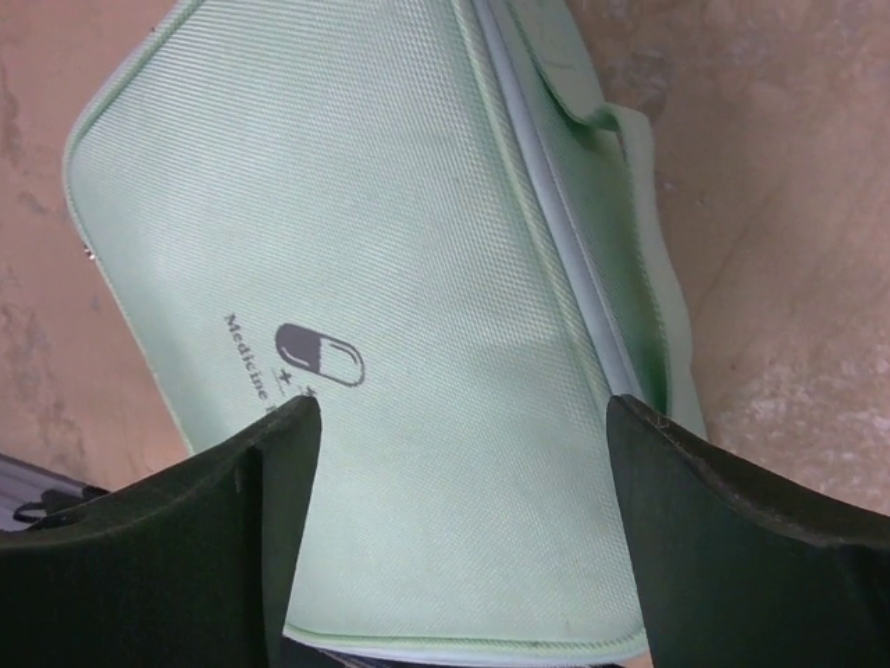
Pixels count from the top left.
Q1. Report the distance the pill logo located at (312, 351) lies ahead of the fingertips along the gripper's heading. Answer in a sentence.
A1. Depth-wise, along the approach, the pill logo located at (312, 351) lies in front of the fingers by 4.9 centimeters.

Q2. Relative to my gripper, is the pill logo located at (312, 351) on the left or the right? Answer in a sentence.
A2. For alignment with the pill logo located at (312, 351), the direction of travel is left.

